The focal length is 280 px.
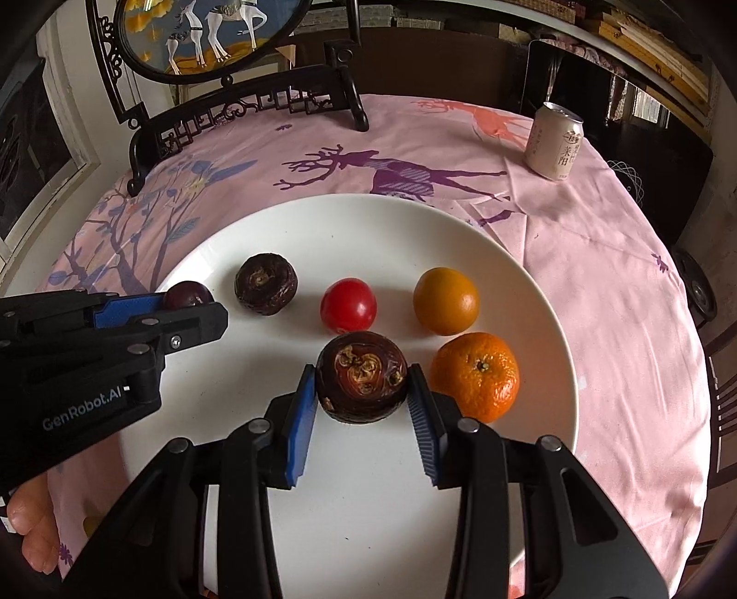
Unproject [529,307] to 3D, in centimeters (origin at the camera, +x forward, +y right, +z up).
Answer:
(14.0, 9.2, -0.4)

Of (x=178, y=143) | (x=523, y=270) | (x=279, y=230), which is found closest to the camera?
(x=523, y=270)

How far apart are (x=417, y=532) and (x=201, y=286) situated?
0.526 ft

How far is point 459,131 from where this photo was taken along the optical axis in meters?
0.33

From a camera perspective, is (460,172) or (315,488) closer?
(315,488)

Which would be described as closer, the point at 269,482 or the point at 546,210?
the point at 269,482

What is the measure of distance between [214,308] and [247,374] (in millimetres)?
51

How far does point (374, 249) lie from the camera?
18.9 centimetres

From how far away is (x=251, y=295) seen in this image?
15.9 centimetres

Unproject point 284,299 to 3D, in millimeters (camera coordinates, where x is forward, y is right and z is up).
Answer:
(162, -47, 1)

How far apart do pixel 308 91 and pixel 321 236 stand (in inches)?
12.42

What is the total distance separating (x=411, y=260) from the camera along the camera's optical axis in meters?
0.18

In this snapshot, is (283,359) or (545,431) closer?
(545,431)

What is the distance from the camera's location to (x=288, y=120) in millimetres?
377

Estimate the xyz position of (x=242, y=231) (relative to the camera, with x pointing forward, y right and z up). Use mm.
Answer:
(180, -84, 48)

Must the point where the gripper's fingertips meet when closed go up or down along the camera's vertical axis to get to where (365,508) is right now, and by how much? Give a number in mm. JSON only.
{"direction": "down", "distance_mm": 64}

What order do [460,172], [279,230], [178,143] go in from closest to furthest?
[279,230]
[460,172]
[178,143]

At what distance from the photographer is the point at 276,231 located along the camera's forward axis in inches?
7.35

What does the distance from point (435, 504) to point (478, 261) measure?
139 mm

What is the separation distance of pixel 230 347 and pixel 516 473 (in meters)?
0.16

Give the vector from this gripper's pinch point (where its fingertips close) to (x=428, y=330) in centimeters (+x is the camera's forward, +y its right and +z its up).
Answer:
(3.1, 3.5, 1.9)

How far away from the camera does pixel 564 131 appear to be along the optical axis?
0.693ft

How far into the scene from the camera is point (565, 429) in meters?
0.10

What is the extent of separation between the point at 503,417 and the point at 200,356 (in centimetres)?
18.0

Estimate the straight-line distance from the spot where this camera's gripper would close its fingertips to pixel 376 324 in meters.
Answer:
0.04

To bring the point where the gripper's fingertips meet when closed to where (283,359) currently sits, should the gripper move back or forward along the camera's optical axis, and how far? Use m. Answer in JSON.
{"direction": "forward", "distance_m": 0.026}

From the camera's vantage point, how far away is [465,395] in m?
0.11
